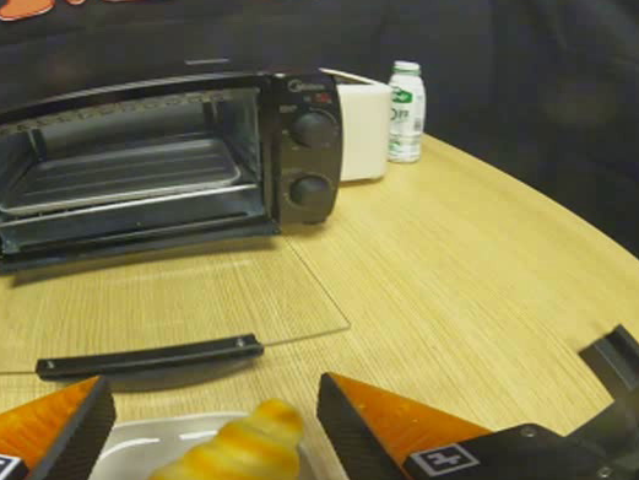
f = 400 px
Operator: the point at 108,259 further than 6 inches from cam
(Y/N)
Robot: Y
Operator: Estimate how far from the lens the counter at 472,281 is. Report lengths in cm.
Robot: ~34.9 centimetres
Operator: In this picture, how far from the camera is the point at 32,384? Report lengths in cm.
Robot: ~20.9 centimetres
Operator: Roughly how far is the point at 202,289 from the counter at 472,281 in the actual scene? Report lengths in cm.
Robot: ~23.9 centimetres
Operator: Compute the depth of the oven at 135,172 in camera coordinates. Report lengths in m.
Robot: ~0.377 metres
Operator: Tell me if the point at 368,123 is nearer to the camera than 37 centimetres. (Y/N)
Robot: N
